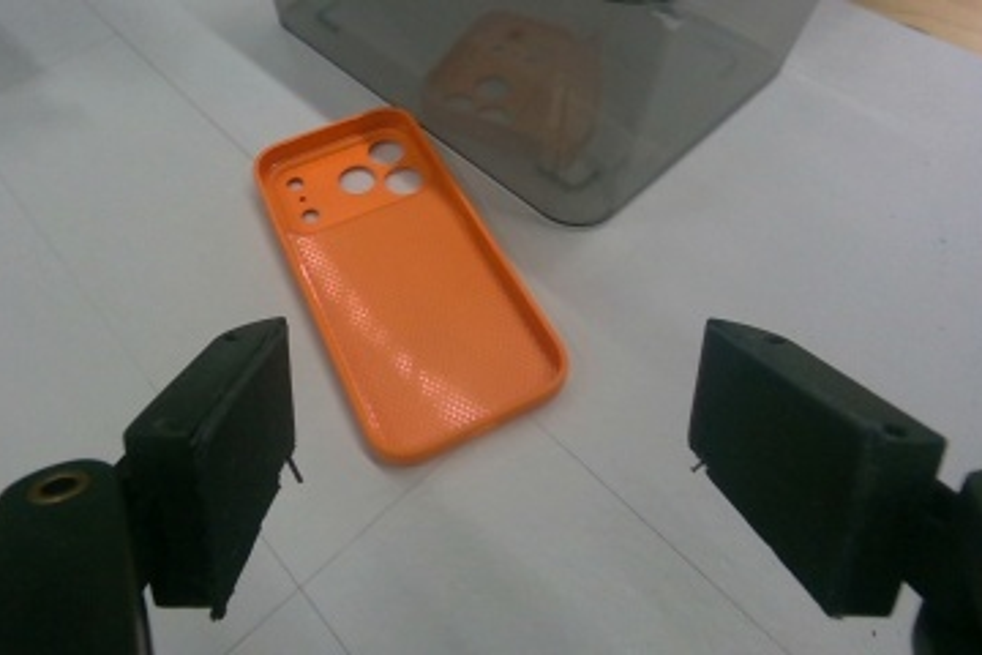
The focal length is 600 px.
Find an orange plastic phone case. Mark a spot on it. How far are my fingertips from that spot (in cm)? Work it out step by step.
Where the fingertips would meet: at (484, 361), depth ≈ 11.2 cm
Orange plastic phone case: at (445, 347), depth ≈ 22.1 cm
Forward = object depth - fingertip depth = 22.1 - 11.2 = 10.9 cm
Right of the fingertips ≈ -0.6 cm
Down from the fingertips ≈ 0.2 cm
Distance = sqrt(forward^2 + right^2 + down^2) = sqrt(10.9^2 + (-0.6)^2 + 0.2^2) = 10.9 cm
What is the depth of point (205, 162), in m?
0.28
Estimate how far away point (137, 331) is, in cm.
23.2
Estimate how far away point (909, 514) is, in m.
0.07
